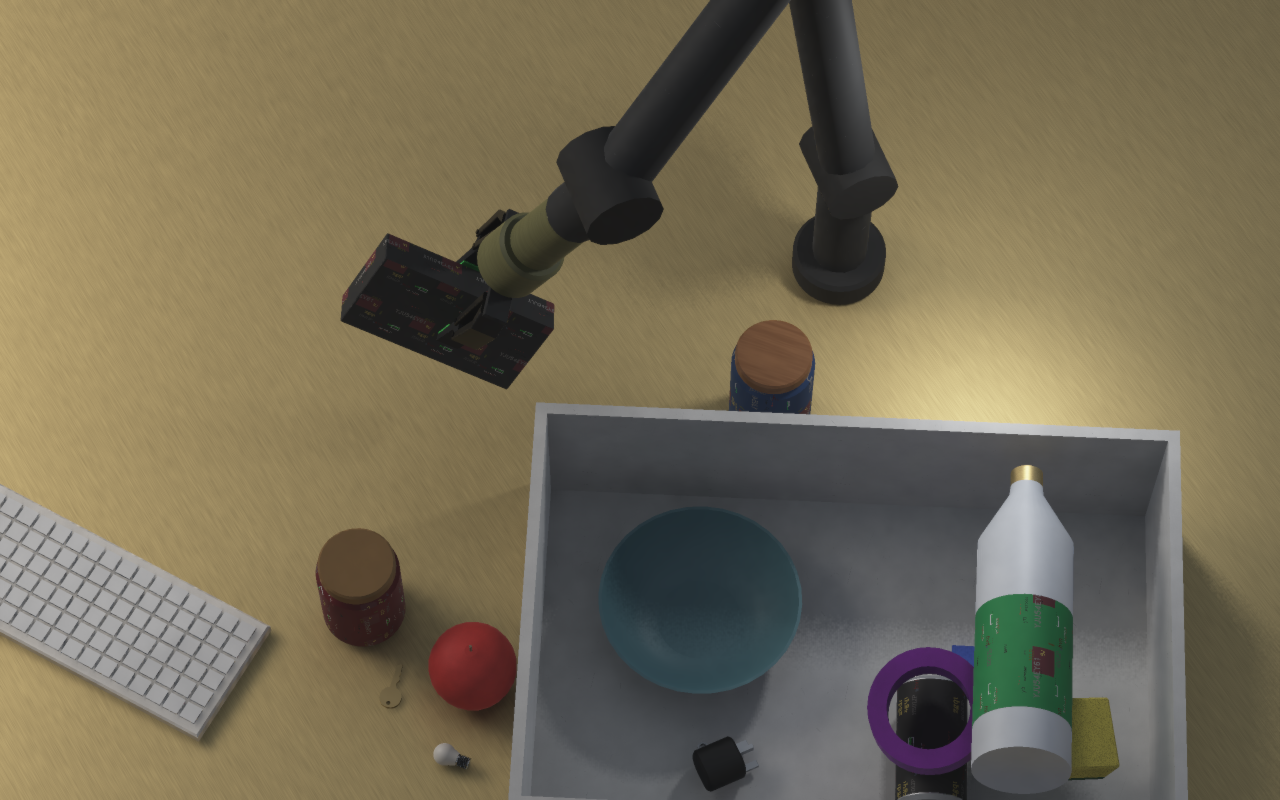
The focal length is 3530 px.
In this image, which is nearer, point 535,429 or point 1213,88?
point 535,429

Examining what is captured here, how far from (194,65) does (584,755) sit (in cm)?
86.6

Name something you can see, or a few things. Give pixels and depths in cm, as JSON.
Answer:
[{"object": "bottle", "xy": [1023, 644], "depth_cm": 313.0}]

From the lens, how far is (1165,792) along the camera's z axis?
3188mm

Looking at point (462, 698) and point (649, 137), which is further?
point (462, 698)

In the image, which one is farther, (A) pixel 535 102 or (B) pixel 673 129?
(A) pixel 535 102

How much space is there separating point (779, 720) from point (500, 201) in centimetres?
62.8

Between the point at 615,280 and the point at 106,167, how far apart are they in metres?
0.537

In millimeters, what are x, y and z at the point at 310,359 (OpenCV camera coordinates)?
(-327, -40, 3507)

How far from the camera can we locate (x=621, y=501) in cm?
343.4

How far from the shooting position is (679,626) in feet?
11.058

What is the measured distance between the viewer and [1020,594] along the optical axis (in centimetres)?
316.0

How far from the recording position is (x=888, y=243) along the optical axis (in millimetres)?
3566

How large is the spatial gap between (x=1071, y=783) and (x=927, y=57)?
0.808m

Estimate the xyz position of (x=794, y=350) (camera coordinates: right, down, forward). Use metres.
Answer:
(0.146, -0.047, 3.343)

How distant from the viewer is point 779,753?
130.58 inches

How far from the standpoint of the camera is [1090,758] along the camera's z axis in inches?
125.90

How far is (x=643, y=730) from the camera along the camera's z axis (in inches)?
130.99
